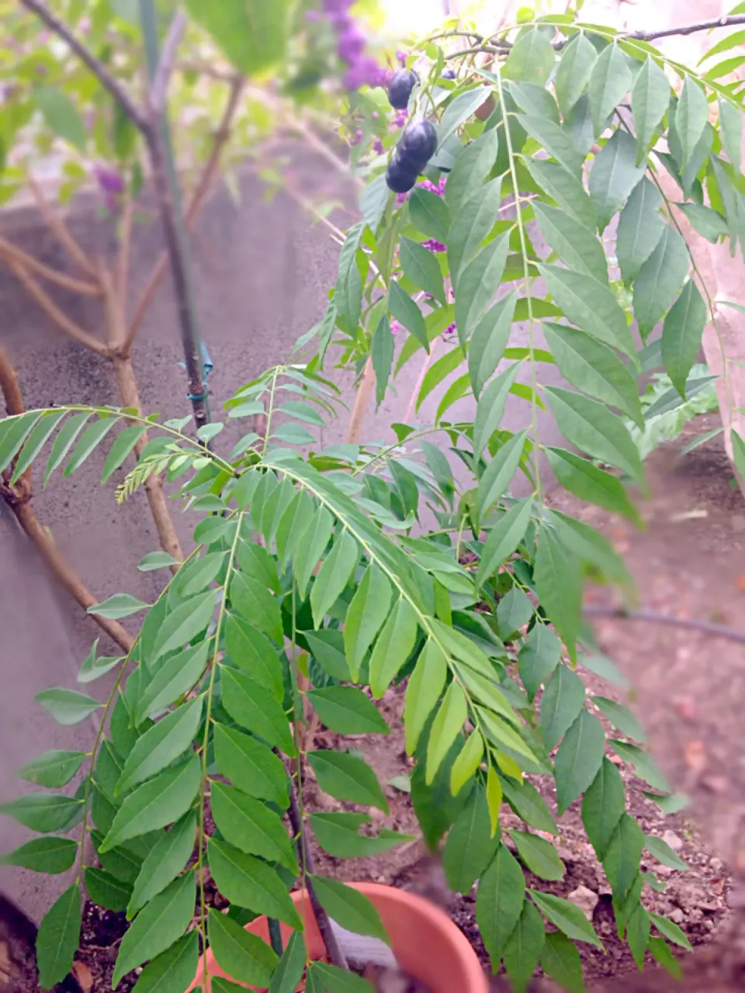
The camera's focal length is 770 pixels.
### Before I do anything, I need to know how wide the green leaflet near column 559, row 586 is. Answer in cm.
roughly 1.5 centimetres

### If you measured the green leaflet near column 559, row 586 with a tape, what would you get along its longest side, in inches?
roughly 1.8 inches

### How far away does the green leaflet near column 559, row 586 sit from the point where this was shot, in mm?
roughly 255 millimetres

